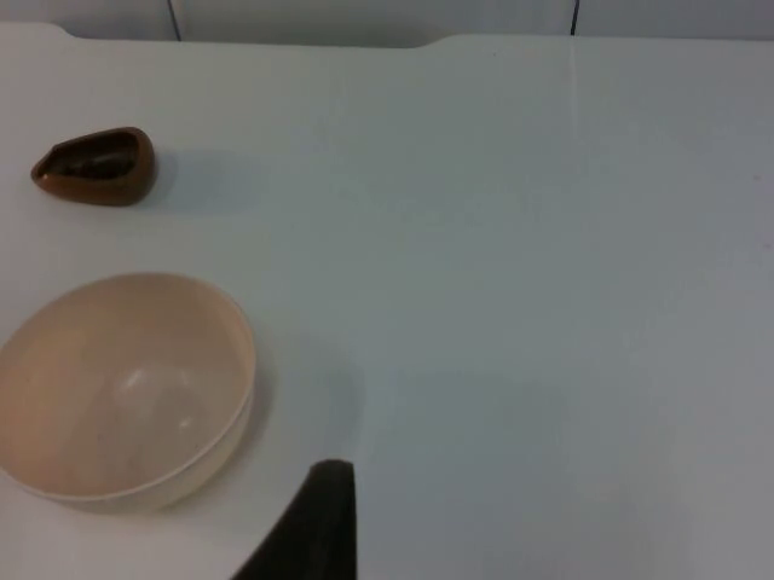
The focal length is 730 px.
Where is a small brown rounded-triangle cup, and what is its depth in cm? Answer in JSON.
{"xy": [103, 168], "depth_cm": 59.7}
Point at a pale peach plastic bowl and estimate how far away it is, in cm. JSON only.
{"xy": [127, 380], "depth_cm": 46.4}
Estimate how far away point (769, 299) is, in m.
0.50
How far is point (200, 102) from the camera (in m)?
0.67
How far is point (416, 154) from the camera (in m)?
0.61
